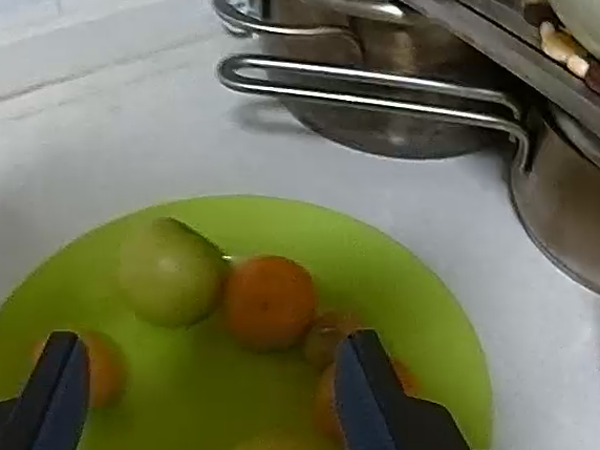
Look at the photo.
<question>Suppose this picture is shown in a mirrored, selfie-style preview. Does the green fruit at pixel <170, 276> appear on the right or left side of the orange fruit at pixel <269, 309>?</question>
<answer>right</answer>
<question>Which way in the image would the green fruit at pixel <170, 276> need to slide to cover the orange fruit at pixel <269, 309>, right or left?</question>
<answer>right</answer>
